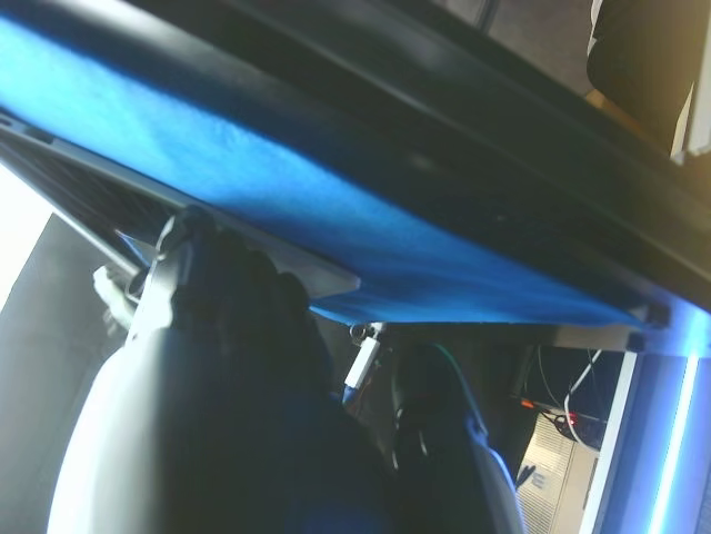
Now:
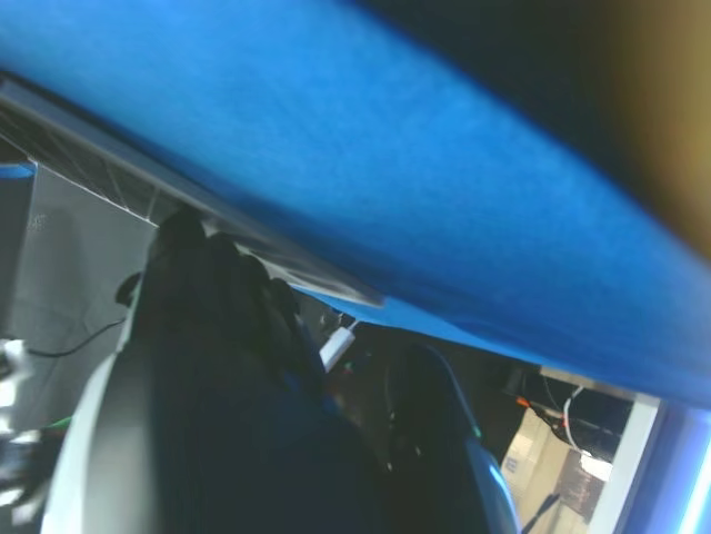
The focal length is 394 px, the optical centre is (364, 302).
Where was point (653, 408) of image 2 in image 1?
[627, 385]
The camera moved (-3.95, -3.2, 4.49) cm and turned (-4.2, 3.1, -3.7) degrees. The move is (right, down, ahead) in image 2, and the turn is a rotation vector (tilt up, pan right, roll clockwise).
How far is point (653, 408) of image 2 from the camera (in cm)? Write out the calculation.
Match in image 1: (627, 385)
Lens distortion: too large to triangulate
Estimated depth ≈ 38.1 cm
